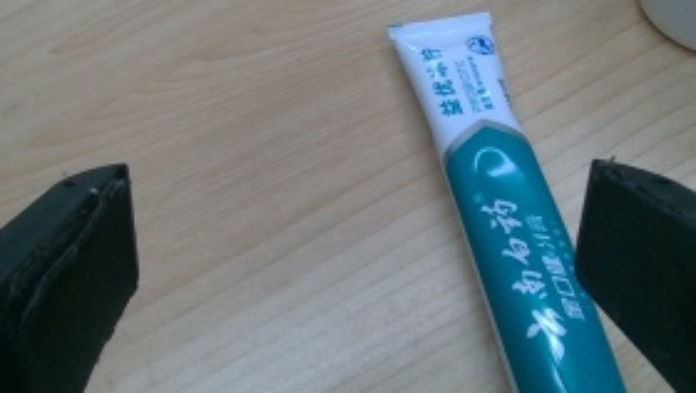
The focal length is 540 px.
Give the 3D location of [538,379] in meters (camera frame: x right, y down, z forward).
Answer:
(0.055, 0.053, 0.165)

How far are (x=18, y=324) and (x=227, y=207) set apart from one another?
0.546 ft

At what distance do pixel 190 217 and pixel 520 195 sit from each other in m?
0.131

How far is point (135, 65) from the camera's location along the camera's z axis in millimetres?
264

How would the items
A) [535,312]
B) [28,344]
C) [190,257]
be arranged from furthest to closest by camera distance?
[190,257], [535,312], [28,344]

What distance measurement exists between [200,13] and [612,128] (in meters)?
0.202

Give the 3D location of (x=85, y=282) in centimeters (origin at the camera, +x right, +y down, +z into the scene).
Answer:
(-3.8, 1.2, 7.6)

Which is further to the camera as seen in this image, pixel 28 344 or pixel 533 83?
pixel 533 83

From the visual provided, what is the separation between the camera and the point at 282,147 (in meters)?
0.235

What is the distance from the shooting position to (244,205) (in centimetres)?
22.6

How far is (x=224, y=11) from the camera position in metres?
0.272

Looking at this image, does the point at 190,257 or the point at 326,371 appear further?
the point at 190,257

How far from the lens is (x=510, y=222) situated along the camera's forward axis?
0.187 metres

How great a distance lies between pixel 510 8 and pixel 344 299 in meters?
0.154

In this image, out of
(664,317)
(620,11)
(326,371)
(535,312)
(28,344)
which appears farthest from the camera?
(620,11)

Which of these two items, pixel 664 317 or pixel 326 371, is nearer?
pixel 664 317

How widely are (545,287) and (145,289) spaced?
0.490 feet

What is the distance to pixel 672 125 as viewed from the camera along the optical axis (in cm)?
21.8

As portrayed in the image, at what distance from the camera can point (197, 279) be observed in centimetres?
21.5

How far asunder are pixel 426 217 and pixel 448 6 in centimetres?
10.8

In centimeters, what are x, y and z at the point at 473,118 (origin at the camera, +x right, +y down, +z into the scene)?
(4.7, -3.0, 20.7)

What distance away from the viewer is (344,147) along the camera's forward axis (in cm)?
23.1

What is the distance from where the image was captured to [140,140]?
246 mm
